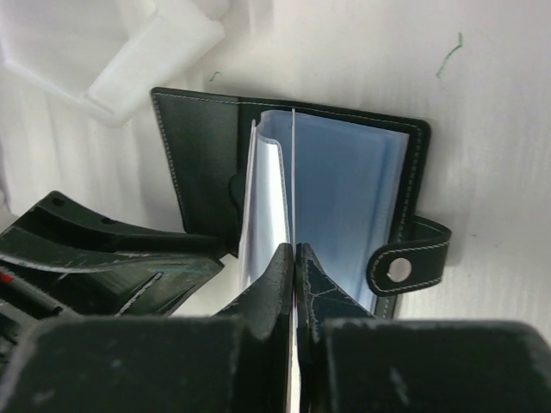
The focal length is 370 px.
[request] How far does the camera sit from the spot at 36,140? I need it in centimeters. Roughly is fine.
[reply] About 43 cm.
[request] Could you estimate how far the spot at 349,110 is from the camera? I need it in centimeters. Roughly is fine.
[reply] About 17 cm.
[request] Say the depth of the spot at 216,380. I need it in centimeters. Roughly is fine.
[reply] It's 3 cm away.
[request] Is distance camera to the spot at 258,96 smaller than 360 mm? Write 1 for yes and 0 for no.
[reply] 1
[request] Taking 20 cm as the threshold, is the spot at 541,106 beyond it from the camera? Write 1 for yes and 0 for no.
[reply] 0
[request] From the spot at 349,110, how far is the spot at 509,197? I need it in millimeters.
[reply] Close to 76 mm.
